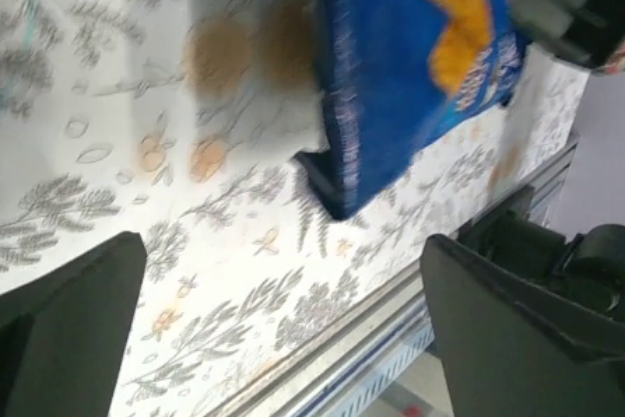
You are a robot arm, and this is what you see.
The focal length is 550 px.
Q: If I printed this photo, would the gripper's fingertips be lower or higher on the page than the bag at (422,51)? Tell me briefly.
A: In the photo, the gripper's fingertips appear lower than the bag at (422,51).
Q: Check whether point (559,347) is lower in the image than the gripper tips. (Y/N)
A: Y.
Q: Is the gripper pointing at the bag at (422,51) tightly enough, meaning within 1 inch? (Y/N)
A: N
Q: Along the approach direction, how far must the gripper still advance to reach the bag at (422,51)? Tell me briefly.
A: Roughly 3.3 inches.
